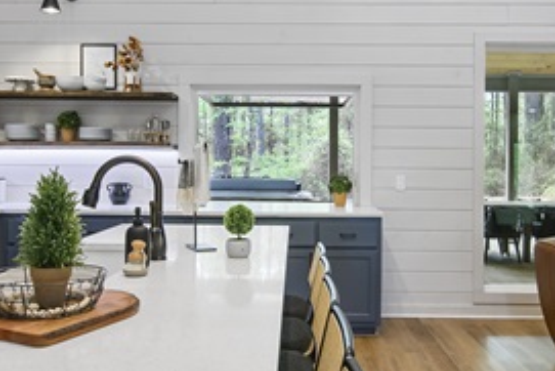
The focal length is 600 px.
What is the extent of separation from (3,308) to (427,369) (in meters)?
2.91

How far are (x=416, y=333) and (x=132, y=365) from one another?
146 inches

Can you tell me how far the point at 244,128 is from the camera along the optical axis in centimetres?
576

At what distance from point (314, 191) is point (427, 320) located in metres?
1.62

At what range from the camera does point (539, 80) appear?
266 inches

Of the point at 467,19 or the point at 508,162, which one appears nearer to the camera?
the point at 467,19

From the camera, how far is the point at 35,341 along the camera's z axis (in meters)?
1.16

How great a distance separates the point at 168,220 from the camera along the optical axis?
14.1ft

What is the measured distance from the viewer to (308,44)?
4855 mm

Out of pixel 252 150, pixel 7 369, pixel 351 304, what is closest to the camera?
pixel 7 369

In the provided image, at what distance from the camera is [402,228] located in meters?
4.87

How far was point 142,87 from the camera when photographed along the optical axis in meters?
4.87

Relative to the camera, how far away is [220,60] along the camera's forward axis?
487 cm

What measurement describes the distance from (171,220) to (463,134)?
7.90 ft

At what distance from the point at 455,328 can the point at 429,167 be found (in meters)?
1.27

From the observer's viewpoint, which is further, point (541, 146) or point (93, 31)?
point (541, 146)

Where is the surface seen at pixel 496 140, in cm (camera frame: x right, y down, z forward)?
(218, -45, 594)

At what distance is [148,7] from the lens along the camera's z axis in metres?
4.89

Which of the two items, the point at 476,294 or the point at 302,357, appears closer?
the point at 302,357

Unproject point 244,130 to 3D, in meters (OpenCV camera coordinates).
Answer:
(-0.31, -0.54, 5.76)

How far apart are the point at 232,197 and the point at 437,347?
235 cm

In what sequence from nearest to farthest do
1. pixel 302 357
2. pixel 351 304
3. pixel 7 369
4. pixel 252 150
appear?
1. pixel 7 369
2. pixel 302 357
3. pixel 351 304
4. pixel 252 150

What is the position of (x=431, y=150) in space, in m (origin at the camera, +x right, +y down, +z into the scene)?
(1.24, -0.28, 4.83)
